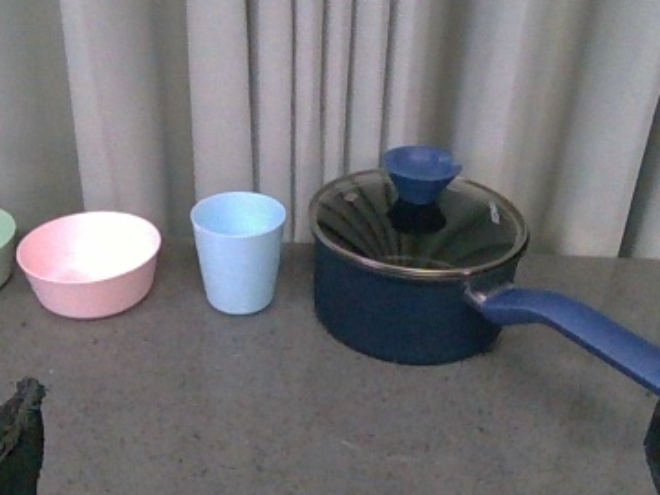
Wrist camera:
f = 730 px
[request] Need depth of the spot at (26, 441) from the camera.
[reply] Depth: 90 millimetres.
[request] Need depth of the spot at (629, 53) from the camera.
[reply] Depth: 614 millimetres.
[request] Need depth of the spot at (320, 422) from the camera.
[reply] Depth: 495 millimetres.
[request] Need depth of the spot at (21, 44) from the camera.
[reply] Depth: 637 millimetres.
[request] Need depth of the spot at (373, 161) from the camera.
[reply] Depth: 661 millimetres.
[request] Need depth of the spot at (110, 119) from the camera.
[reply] Depth: 631 millimetres.
